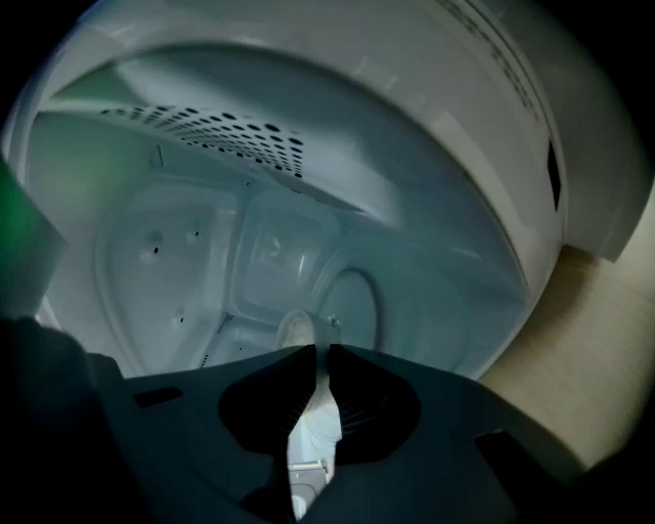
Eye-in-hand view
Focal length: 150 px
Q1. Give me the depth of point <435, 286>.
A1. 8.9 cm

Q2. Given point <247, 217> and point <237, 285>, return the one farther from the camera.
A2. point <237, 285>

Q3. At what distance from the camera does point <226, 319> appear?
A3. 29.7 cm

